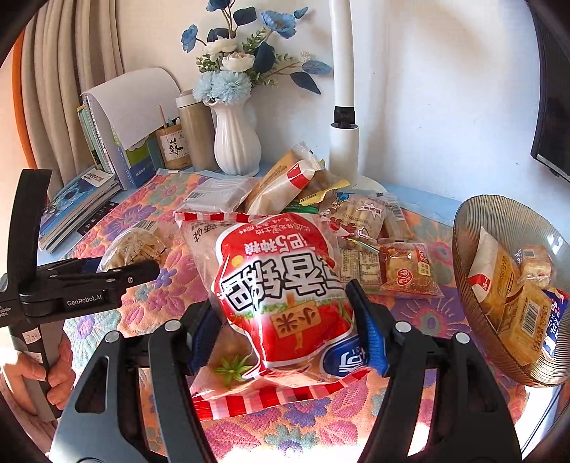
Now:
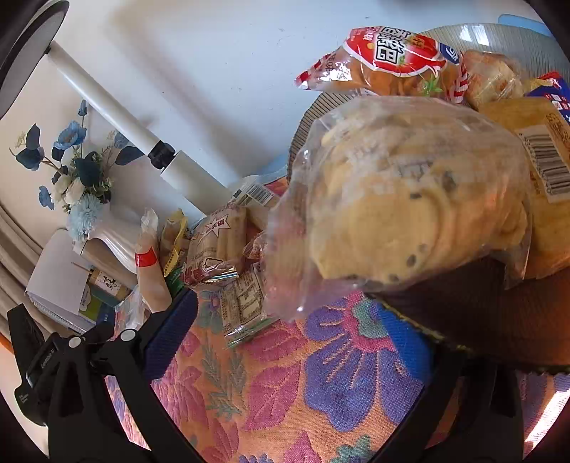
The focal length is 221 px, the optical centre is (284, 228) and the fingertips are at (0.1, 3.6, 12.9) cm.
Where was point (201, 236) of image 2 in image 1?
[358, 207]
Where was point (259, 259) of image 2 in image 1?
[386, 252]
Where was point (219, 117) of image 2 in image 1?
[391, 129]
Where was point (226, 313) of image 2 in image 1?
[346, 267]
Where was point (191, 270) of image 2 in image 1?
[339, 221]
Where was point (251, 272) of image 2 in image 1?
[376, 255]
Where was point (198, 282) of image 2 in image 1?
[340, 234]
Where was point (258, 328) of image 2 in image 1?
[373, 292]
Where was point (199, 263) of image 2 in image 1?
[352, 224]
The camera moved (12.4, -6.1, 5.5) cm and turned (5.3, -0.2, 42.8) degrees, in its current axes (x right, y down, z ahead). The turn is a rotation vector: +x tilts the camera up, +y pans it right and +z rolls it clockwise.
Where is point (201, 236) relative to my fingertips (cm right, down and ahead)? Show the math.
Match in image 1: (358, 207)
Lens distortion: small
Corrected for the turn = (358, 207) rotated by (-5.3, 0.2, -42.8) degrees = (331, 181)
Disparity in x = 331 - 201 = 130 px
Pixels from centre = 331 - 284 = 47 px
Depth = (focal length · move right - pixels from centre · move ahead) / disparity = (221 · 12.4 - 47 · 5.5) / 130 = (2740.4 - 258.5) / 130 = 2481.9 / 130 = 19.1 cm
Right of the camera ≈ -7.6 cm
Down from the camera ≈ 0.7 cm
Offset = (right, down, depth) - fingertips = (-7.6, 0.7, 19.1) - (0.1, 3.6, 12.9) = (-7.7, -2.9, 6.2) cm
Is that point where the fingertips would close? no
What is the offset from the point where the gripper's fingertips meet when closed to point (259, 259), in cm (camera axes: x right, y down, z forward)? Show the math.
Match in image 1: (386, 252)
Lens distortion: too large to triangulate
Depth ≈ 16.4 cm
Right of the camera = (x - centre x) · depth / focal length = (259 - 284) · 16.4 / 221 = -1.9 cm
Down from the camera = (y - centre y) · depth / focal length = (259 - 228) · 16.4 / 221 = 2.3 cm
Offset = (right, down, depth) - fingertips = (-1.9, 2.3, 16.4) - (0.1, 3.6, 12.9) = (-2.0, -1.3, 3.5) cm
Is that point where the fingertips would close? no
